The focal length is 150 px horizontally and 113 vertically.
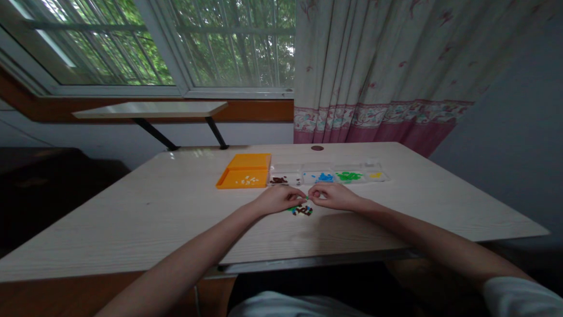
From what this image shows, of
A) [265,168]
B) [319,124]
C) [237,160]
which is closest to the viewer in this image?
[265,168]

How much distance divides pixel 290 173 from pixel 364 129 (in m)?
0.588

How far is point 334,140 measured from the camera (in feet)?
2.646

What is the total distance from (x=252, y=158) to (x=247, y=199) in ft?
0.676

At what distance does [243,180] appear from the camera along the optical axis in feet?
1.431

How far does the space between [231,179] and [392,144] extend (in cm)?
66.6

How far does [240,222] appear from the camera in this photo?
275 mm

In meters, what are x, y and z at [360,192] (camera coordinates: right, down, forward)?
(0.208, 0.120, 0.368)

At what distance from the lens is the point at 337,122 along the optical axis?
719 mm

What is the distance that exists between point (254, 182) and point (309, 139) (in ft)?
1.606

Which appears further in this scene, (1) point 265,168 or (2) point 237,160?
(2) point 237,160

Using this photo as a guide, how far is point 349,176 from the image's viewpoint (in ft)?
1.394

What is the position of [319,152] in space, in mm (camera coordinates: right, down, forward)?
(148, -29, 567)

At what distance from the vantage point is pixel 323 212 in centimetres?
31.7

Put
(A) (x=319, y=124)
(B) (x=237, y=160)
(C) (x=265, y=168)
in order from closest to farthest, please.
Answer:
(C) (x=265, y=168) → (B) (x=237, y=160) → (A) (x=319, y=124)

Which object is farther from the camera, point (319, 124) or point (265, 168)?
point (319, 124)

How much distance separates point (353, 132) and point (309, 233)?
73.8 cm

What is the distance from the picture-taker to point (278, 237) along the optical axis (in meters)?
0.280

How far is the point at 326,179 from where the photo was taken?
0.419 m

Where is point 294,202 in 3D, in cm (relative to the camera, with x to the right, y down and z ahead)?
(2.9, 12.8, 31.8)

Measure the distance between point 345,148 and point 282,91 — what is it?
50.5cm

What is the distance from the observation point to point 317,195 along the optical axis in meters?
0.338
